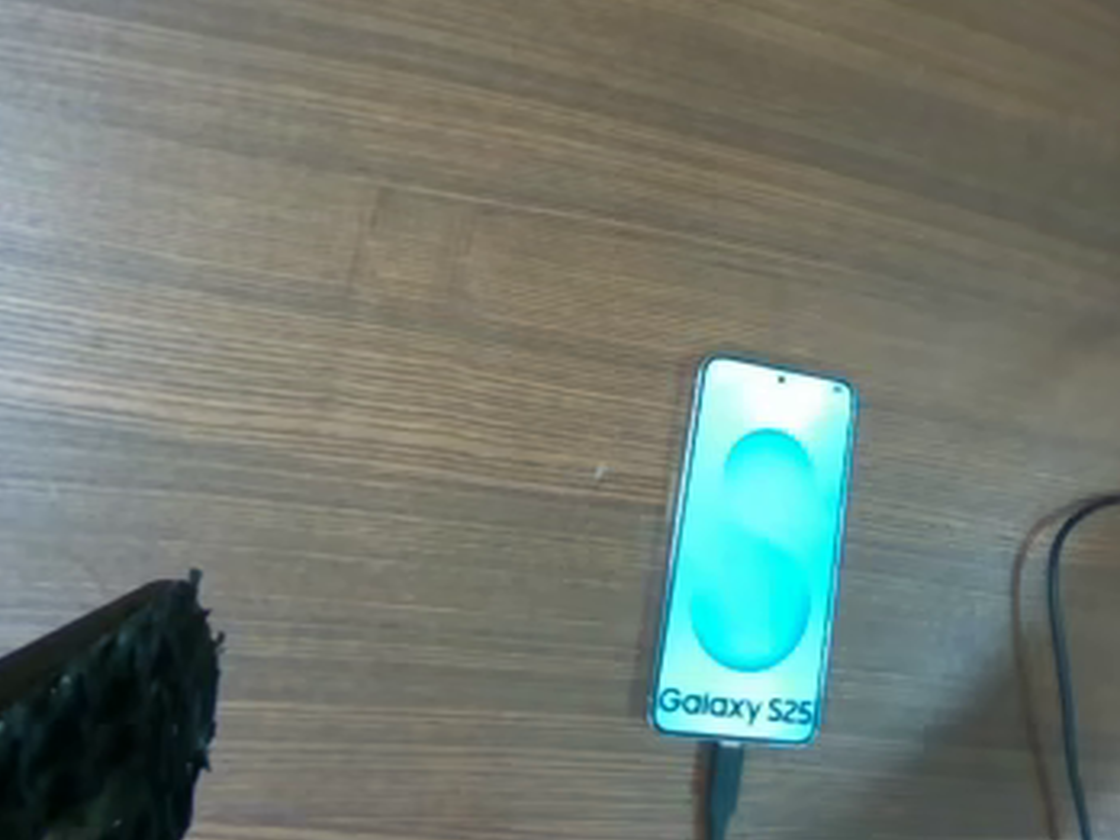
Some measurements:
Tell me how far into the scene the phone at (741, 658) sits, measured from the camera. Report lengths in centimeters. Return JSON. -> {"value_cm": 40.6}
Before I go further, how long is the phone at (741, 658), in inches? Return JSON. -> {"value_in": 5.7}
